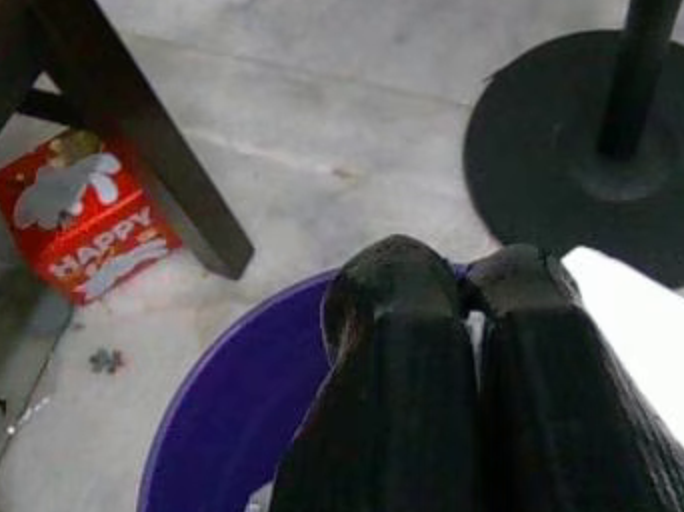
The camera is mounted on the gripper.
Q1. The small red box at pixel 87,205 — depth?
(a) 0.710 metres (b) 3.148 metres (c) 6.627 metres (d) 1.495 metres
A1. (a) 0.710 metres

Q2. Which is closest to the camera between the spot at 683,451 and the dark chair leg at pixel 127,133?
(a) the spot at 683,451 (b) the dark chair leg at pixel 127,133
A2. (a) the spot at 683,451

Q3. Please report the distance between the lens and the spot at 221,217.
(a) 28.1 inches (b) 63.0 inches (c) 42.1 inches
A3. (a) 28.1 inches

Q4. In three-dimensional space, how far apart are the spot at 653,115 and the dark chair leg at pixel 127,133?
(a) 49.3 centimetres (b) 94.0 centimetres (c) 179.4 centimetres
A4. (a) 49.3 centimetres

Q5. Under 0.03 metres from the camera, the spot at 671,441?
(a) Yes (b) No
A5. (b) No

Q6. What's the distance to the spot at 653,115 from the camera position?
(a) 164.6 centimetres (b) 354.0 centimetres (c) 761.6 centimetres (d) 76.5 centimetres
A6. (d) 76.5 centimetres

